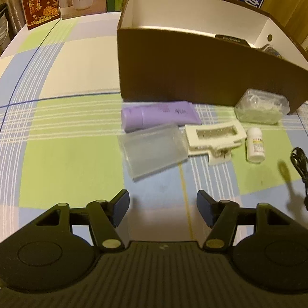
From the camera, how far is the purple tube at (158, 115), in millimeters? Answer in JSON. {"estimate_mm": 225}
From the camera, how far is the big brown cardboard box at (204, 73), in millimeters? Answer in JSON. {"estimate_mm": 202}
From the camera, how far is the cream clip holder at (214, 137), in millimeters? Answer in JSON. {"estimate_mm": 217}
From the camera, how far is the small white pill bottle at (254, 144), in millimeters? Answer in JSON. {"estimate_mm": 218}
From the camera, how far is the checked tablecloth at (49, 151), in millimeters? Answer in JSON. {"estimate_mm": 211}
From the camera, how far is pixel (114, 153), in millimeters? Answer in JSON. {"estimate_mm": 221}
